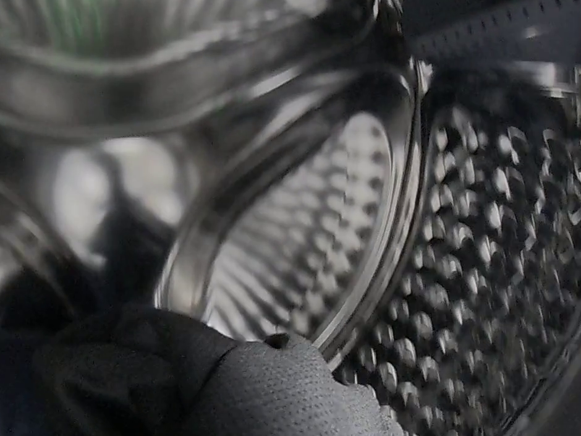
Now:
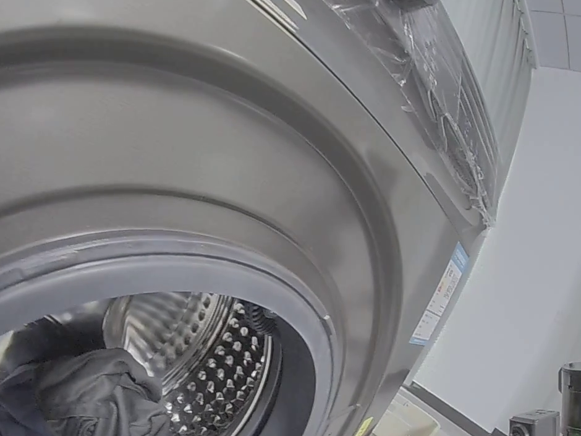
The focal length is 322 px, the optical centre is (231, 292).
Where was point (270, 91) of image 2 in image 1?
out of view
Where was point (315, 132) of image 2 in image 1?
out of view
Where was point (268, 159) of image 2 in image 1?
out of view
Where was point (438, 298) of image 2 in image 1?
out of view
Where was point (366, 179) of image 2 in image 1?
out of view
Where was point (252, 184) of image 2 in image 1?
out of view
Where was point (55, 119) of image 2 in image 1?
out of view
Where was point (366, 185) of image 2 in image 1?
out of view
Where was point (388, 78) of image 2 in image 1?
out of view
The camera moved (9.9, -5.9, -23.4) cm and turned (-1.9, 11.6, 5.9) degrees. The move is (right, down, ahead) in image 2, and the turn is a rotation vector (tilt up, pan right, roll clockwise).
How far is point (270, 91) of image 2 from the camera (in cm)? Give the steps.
Same point in image 1: out of view, so can't triangulate
Estimated depth: about 11.4 cm
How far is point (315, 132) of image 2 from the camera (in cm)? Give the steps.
Same point in image 1: out of view, so can't triangulate
Estimated depth: about 13.6 cm
